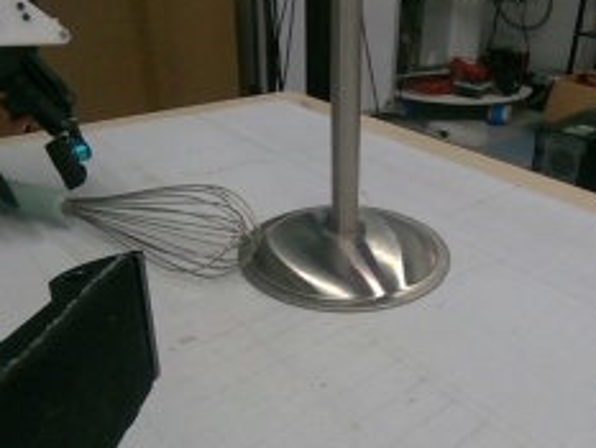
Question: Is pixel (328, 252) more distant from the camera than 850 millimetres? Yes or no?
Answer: no

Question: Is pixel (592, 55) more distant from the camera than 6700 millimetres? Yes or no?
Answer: no

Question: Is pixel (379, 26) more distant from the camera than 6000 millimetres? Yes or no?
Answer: no

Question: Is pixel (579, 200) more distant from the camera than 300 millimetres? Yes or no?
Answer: yes

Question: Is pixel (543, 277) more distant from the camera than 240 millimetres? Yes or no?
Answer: yes

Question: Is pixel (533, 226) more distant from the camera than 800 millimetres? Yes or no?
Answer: no

